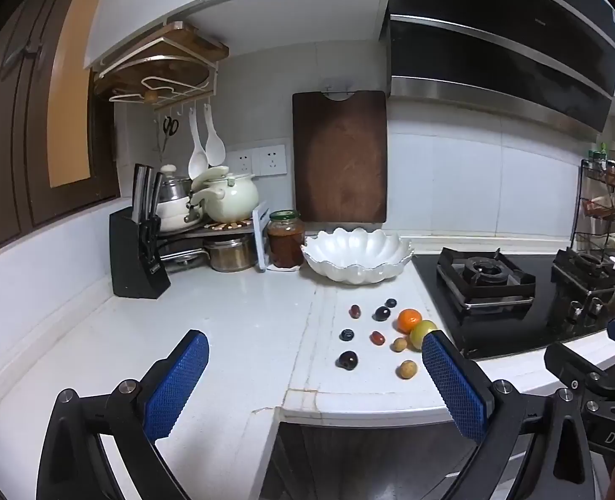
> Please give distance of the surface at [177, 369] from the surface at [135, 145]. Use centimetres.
83.2 cm
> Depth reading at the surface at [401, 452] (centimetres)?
32.3 cm
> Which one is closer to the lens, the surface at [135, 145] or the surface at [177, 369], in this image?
the surface at [177, 369]
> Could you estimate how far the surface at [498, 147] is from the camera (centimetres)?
61.3 cm
